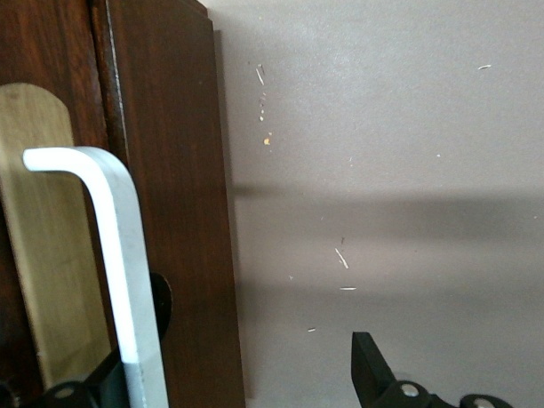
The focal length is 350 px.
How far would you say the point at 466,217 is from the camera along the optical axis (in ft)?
0.718

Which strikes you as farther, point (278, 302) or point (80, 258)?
point (278, 302)

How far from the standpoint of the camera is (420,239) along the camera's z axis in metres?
0.230

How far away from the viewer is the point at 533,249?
0.693ft

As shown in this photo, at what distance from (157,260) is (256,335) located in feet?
0.464

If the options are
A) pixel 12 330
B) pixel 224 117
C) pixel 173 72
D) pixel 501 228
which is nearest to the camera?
pixel 12 330

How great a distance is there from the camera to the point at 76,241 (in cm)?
13.5

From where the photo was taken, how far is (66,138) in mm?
134

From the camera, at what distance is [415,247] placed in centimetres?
23.2

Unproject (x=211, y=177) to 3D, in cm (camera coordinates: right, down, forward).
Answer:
(-4.1, -1.8, 23.3)

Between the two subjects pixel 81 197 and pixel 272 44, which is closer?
pixel 81 197

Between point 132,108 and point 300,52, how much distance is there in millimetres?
122

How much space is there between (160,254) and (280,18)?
16.9 cm

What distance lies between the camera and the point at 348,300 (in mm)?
253

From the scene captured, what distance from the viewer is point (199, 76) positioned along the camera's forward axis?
0.715 feet

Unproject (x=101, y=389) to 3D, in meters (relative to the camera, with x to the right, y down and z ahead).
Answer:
(-0.056, 0.062, 0.112)

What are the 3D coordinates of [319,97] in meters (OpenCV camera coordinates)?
(0.032, -0.071, 0.230)

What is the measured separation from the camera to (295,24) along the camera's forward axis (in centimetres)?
22.6

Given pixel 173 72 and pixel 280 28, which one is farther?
pixel 280 28

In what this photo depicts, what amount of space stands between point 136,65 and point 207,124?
0.071 meters

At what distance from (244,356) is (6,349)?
0.682 ft

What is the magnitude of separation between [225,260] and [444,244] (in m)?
0.151

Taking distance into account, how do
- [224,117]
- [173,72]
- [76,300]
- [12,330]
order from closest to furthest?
[12,330]
[76,300]
[173,72]
[224,117]
